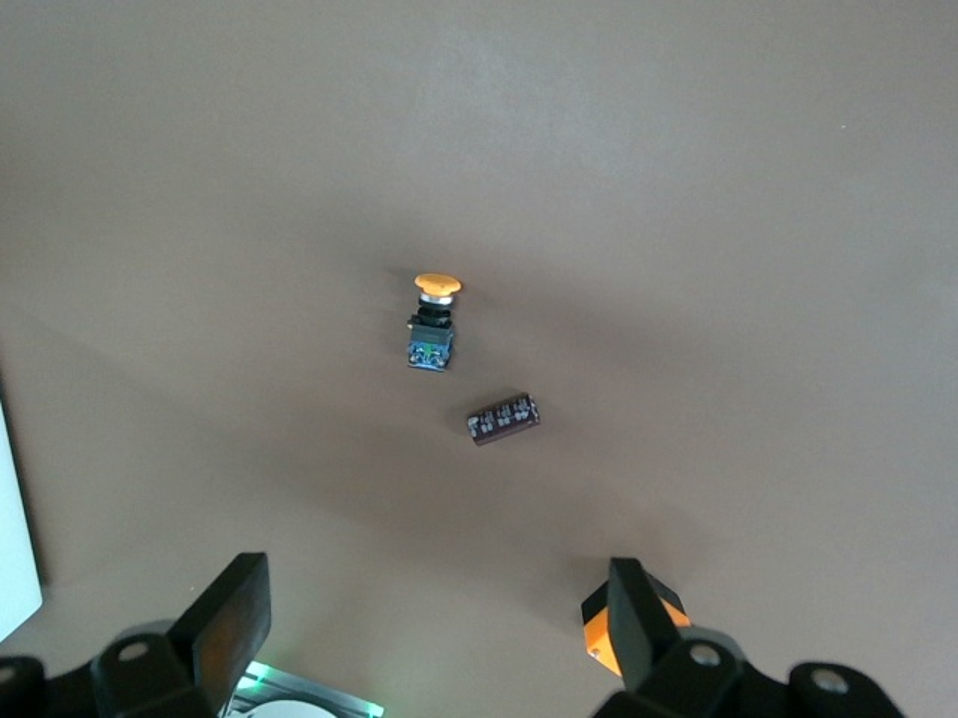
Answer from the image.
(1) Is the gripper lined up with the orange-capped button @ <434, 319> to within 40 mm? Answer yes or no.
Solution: no
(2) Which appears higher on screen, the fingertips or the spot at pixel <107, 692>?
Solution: the fingertips
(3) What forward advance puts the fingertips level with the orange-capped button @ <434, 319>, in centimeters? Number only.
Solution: 33.9
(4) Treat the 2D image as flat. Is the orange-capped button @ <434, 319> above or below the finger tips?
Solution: above
